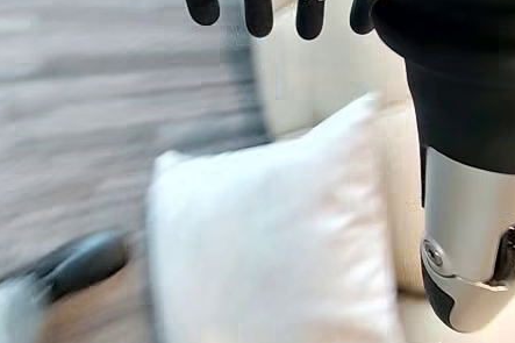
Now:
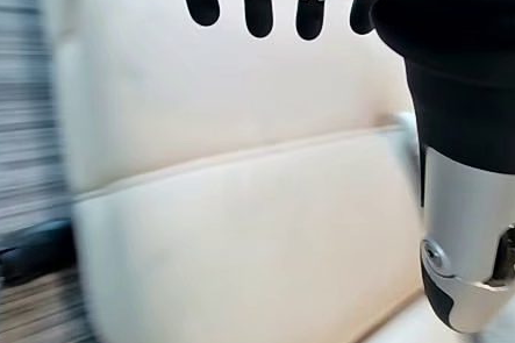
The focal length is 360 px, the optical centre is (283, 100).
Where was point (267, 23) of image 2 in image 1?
on the gripper
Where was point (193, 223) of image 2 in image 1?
hidden
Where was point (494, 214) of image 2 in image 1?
on the gripper
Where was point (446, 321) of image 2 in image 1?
on the gripper
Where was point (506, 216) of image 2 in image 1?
on the gripper
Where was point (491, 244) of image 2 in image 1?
on the gripper
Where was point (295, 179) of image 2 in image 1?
hidden
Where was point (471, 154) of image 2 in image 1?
on the gripper
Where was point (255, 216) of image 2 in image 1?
hidden
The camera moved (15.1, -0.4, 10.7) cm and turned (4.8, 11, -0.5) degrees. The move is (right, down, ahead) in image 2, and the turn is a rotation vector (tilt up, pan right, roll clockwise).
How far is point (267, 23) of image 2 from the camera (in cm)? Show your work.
In image 1: it moves with the camera, so can't triangulate
Estimated depth ≈ 19.9 cm
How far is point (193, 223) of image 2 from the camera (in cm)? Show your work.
In image 1: hidden, so can't triangulate
Estimated depth ≈ 29.6 cm
